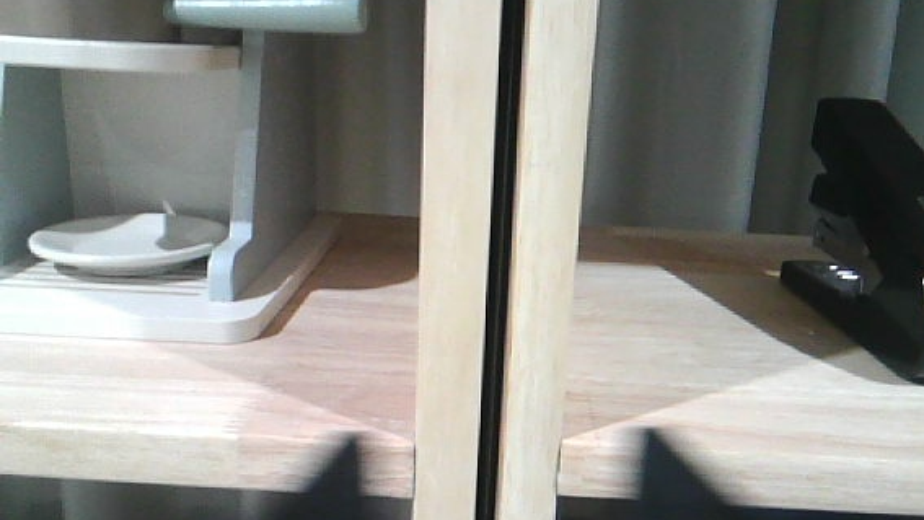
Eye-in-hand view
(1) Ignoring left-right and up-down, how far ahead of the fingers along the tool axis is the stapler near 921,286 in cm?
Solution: about 18.2cm
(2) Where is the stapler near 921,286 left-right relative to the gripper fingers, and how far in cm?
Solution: 16.3cm right
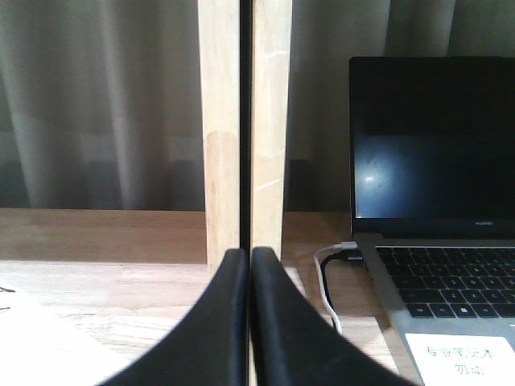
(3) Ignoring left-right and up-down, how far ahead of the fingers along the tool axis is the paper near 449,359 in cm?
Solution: about 12.7cm
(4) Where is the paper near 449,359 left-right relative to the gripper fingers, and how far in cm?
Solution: 15.6cm right
